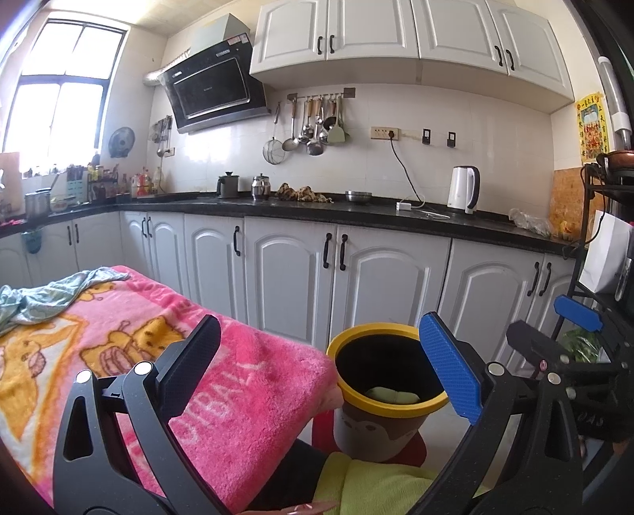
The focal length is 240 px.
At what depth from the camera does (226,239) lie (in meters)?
1.028

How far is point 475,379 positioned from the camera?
62 mm

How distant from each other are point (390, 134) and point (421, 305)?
936mm

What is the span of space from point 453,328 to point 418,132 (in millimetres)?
1014

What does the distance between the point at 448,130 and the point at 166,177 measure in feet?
7.369

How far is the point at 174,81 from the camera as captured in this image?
127.8 centimetres

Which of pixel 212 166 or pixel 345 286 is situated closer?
pixel 345 286

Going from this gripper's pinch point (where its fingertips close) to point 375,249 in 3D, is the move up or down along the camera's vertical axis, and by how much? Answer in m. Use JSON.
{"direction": "up", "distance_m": 0.042}

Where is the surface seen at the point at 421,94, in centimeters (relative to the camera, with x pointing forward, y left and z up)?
(108.2, -59.0, 89.6)

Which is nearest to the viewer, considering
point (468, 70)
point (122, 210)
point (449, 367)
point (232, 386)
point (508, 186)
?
point (449, 367)

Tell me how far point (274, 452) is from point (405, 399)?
1.315 feet

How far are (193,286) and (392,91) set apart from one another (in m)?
1.561

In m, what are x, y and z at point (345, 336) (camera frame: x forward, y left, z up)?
(0.507, -0.061, -0.185)

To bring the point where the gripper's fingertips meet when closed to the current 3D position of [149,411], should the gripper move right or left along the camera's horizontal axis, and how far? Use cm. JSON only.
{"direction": "left", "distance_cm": 4.8}

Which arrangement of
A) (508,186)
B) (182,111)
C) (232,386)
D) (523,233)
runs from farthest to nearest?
(182,111)
(508,186)
(523,233)
(232,386)

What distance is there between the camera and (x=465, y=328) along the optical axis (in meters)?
0.752

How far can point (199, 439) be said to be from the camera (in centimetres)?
18.3

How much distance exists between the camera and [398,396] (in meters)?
0.485

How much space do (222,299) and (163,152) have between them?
1.672 meters

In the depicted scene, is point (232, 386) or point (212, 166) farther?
point (212, 166)

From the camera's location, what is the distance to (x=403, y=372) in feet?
1.721

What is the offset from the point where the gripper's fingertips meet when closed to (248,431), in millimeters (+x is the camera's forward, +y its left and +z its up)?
(79, 76, -164)

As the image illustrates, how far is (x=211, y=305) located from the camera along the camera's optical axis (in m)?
1.172

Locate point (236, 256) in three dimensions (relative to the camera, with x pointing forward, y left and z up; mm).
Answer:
(1029, 353, -20)

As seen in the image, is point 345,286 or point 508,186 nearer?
point 345,286

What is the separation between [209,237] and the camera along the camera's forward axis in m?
1.067

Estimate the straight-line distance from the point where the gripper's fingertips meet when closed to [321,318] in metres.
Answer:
0.851
